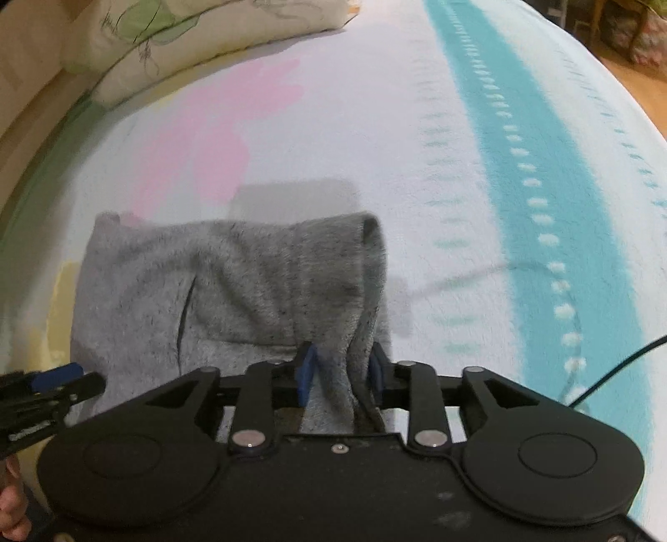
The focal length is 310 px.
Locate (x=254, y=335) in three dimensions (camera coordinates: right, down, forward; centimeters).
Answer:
(-5.0, 3.4, 17.8)

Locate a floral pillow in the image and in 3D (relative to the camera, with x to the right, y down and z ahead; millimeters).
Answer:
[187,37], at (-293, -467, 415)

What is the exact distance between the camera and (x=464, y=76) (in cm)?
33.5

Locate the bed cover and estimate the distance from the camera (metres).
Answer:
(417,124), 0.303 metres

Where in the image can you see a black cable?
(613,370)

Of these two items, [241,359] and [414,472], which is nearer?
[414,472]

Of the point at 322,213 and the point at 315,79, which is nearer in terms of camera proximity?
the point at 322,213

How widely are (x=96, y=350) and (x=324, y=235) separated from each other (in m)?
0.221

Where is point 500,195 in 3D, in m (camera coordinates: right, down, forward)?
(0.147, -0.075, 0.248)

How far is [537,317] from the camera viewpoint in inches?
7.81

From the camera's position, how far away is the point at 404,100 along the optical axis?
0.326 m

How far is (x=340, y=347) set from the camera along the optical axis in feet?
0.501

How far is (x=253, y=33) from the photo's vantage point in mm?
419

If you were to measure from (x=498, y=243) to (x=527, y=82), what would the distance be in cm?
29.9

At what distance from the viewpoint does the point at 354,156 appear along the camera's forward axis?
0.295 meters

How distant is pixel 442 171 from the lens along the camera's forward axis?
0.270 meters

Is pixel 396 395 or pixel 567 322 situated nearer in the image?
pixel 396 395

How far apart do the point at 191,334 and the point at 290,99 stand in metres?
0.329

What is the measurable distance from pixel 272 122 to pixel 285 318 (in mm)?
282

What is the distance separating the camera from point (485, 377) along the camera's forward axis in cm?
8.2
